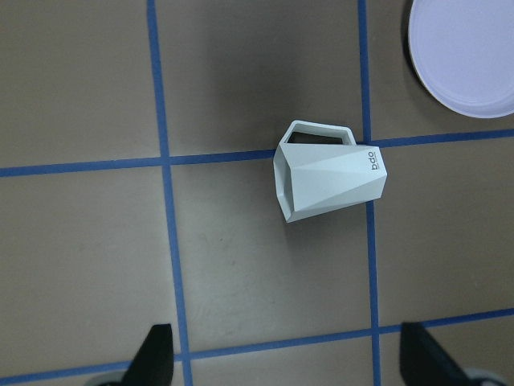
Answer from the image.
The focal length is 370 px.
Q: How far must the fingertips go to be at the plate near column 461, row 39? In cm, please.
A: 43.5 cm
